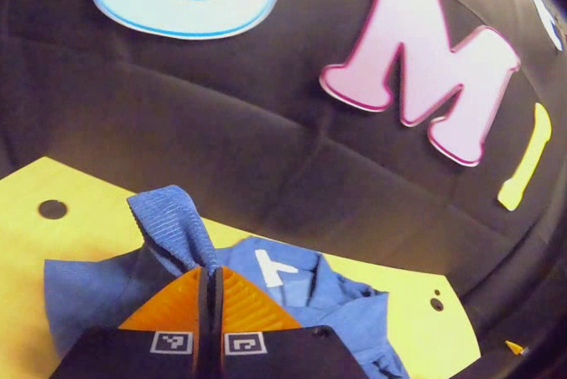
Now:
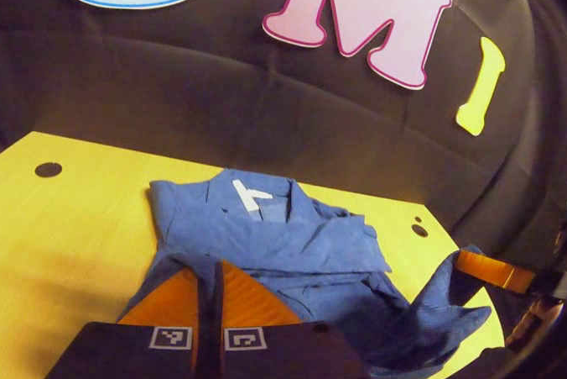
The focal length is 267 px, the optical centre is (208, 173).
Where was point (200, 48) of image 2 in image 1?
[244, 96]
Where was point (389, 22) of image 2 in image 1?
[458, 87]
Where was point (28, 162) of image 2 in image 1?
[36, 191]
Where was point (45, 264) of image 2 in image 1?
[31, 322]
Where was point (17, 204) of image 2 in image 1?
[12, 243]
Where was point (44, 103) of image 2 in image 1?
[61, 129]
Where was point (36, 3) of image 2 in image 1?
[64, 15]
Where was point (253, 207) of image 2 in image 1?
[275, 282]
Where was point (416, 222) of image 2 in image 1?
[435, 295]
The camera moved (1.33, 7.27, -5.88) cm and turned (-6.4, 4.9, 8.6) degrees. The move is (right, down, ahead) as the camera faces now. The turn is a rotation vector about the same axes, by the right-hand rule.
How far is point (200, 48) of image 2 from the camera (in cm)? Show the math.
Match in image 1: (244, 96)
Lens distortion: too large to triangulate
Depth by eye ≈ 41.5 cm
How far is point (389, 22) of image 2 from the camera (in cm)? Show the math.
Match in image 1: (458, 87)
Lens distortion: too large to triangulate
Depth by eye ≈ 34.2 cm
